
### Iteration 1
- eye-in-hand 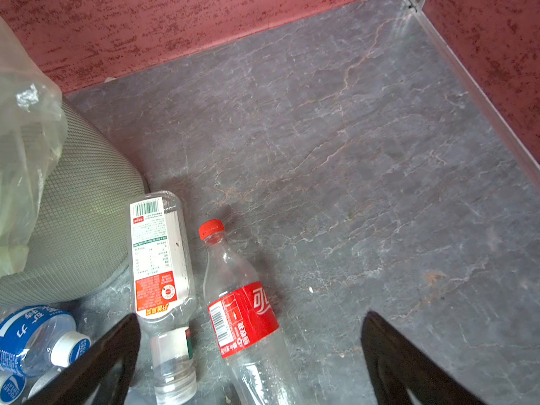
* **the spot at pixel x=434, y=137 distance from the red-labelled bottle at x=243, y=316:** 0.319 m

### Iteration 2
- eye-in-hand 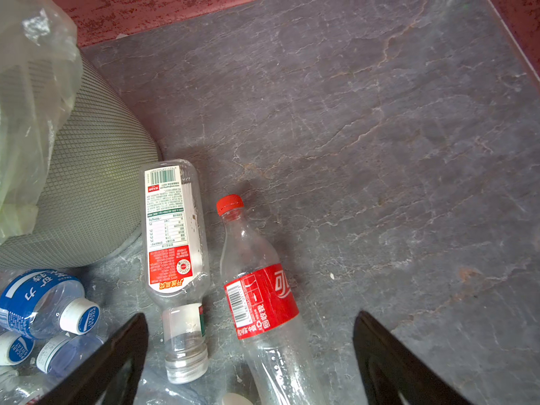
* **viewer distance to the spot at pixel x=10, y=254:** 0.170 m
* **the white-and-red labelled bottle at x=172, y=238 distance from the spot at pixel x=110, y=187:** 0.083 m
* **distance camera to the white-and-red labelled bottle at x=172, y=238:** 0.219 m
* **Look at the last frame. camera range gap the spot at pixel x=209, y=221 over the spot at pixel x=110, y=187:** 0.067 m
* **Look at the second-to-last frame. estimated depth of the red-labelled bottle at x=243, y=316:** 0.213 m

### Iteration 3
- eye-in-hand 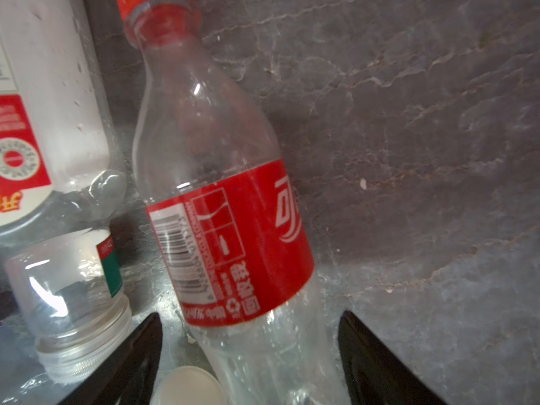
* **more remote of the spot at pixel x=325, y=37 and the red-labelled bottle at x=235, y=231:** The spot at pixel x=325, y=37
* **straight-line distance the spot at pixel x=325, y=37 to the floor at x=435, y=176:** 0.099 m
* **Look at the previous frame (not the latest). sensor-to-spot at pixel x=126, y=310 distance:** 0.263 m

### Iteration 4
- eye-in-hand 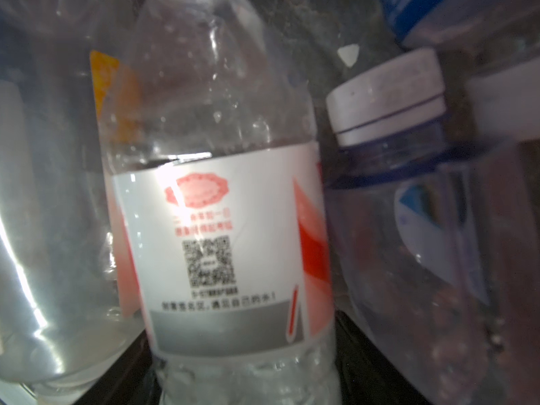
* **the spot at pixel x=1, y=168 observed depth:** 0.057 m
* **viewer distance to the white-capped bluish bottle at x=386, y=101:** 0.071 m
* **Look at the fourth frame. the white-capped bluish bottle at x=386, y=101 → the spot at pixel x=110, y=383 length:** 0.108 m
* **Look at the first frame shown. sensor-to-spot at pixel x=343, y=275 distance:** 0.275 m
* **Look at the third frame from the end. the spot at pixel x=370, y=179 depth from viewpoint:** 0.286 m
